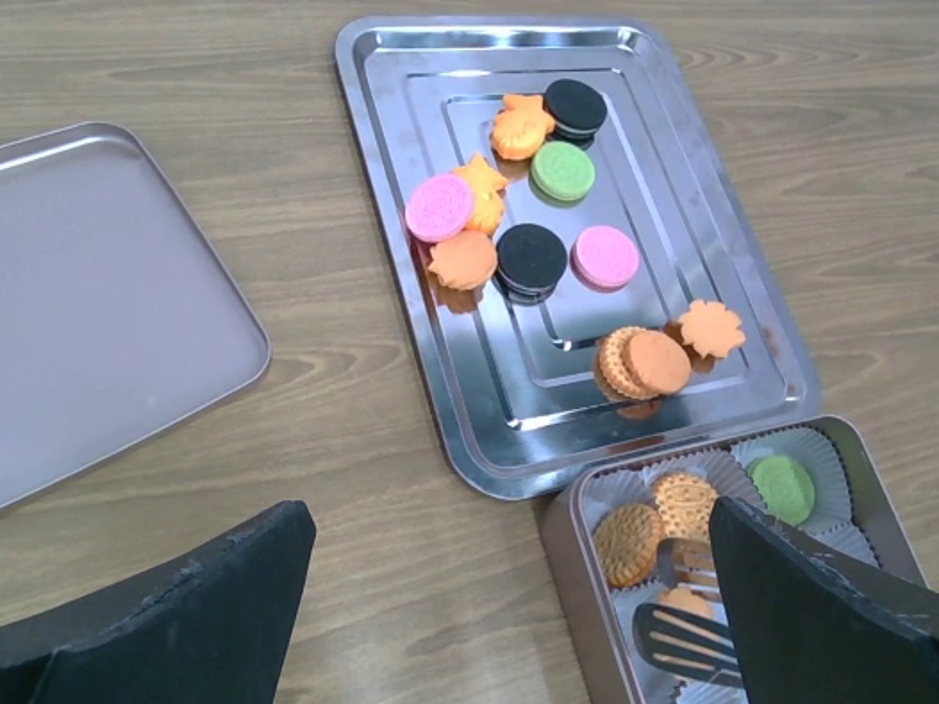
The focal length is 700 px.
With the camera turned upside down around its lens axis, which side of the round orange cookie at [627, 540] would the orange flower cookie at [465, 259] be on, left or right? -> Right
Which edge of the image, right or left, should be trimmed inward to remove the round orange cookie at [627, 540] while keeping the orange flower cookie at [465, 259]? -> Right
